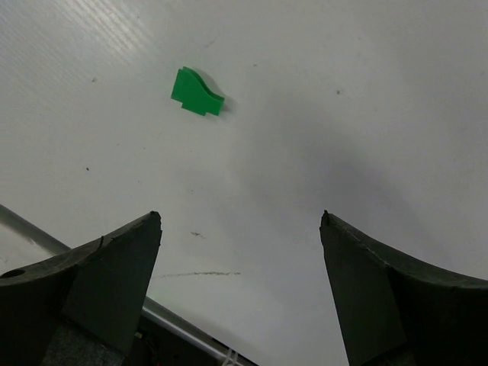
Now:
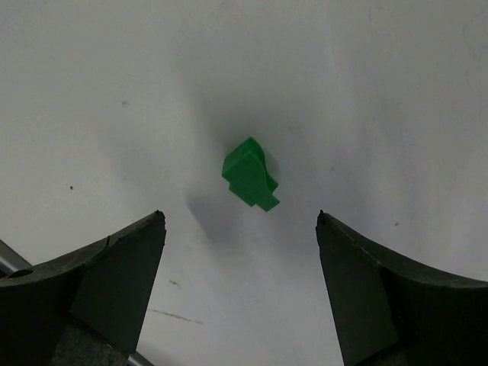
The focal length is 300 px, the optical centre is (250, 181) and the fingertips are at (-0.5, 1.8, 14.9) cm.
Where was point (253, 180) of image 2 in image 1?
[198, 94]
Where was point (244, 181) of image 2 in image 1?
[191, 97]
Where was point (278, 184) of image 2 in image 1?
[225, 98]
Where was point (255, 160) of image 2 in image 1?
[191, 77]
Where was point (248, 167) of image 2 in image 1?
[189, 85]
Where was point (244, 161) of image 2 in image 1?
[181, 78]
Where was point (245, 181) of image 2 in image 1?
[192, 97]
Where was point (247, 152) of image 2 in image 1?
[181, 72]
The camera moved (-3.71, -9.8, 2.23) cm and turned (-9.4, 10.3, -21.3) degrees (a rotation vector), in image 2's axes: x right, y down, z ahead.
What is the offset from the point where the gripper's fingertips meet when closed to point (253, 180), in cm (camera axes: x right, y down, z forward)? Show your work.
Same point in image 1: (198, 94)
Lens distortion: small
Corrected for the turn = (198, 94) rotated by (9.4, -10.3, 21.3) degrees = (185, 8)
Disparity in y = 8 - 180 = -172 px
Pixels from centre = 8 - 181 = -173 px
Depth = (focal length * move down - pixels from centre * move ahead) / disparity = (300 * (-9.8) - (-173) * 2.23) / (-172) = (-2940 - (-385.79)) / (-172) = -2554.21 / (-172) = 14.9 cm
Right of the camera = (x - centre x) * depth / focal length = (253 - 250) * 14.9 / 300 = 0.1 cm
Down from the camera = (y - centre y) * depth / focal length = (180 - 181) * 14.9 / 300 = 0.0 cm
From the fingertips = (right, down, depth) - fingertips = (0.1, 0.0, 14.9) - (-0.5, 1.8, 14.9) = (0.6, -1.8, 0.0) cm
Is that point where the fingertips would close? maybe
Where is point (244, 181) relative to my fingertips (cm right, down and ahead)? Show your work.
Same point in image 1: (191, 97)
Lens distortion: small
Corrected for the turn = (191, 97) rotated by (9.4, -10.3, 21.3) degrees = (177, 8)
Disparity in y = 8 - 181 = -173 px
Pixels from centre = 8 - 181 = -173 px
Depth = (focal length * move down - pixels from centre * move ahead) / disparity = (300 * (-9.8) - (-173) * 2.23) / (-173) = (-2940 - (-385.79)) / (-173) = -2554.21 / (-173) = 14.8 cm
Right of the camera = (x - centre x) * depth / focal length = (244 - 250) * 14.8 / 300 = -0.3 cm
Down from the camera = (y - centre y) * depth / focal length = (181 - 181) * 14.8 / 300 = 0.0 cm
From the fingertips = (right, down, depth) - fingertips = (-0.3, 0.0, 14.8) - (-0.5, 1.8, 14.9) = (0.2, -1.8, -0.1) cm
Is that point where the fingertips would close? maybe
